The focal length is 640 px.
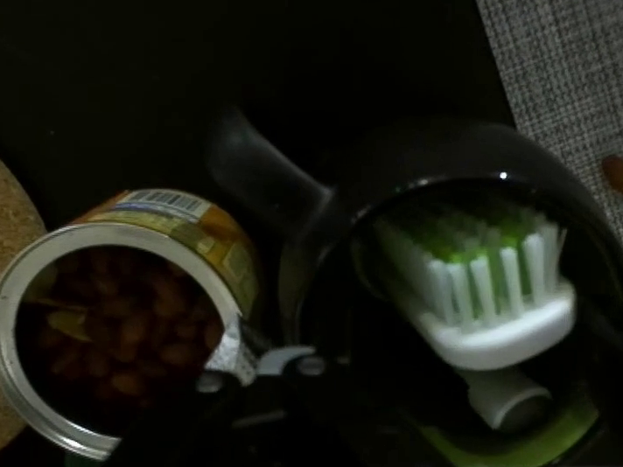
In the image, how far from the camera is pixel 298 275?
16.2 centimetres

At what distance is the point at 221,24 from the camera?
245 millimetres

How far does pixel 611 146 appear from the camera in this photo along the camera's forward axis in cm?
24.9

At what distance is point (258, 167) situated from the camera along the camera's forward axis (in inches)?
6.73

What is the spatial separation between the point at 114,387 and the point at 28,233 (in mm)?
73

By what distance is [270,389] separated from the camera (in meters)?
0.12

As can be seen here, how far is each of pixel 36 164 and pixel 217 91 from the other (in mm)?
79

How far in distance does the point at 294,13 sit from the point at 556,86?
0.10m

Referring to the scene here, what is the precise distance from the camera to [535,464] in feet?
0.54

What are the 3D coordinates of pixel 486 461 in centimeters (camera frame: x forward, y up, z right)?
(17.0, -6.2, 4.7)

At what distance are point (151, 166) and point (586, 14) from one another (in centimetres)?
17.6

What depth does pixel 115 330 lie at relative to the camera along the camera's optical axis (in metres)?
0.23

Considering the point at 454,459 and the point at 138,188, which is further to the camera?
the point at 138,188

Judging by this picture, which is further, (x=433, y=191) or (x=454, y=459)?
(x=454, y=459)

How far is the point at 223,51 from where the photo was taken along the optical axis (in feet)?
0.81

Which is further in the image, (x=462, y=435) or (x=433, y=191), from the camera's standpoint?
(x=462, y=435)

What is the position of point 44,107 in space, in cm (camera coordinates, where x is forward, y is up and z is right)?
(25.6, 4.9, -10.3)

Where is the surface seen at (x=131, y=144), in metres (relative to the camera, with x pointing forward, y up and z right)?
(0.258, 0.035, -0.070)

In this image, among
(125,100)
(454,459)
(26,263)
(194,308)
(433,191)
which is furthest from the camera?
(125,100)

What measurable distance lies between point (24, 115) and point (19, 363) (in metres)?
0.10

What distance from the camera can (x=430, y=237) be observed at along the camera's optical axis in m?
0.16

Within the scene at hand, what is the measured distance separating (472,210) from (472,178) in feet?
0.06

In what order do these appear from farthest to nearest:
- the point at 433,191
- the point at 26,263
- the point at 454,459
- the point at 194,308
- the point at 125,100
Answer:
the point at 125,100 → the point at 194,308 → the point at 26,263 → the point at 454,459 → the point at 433,191
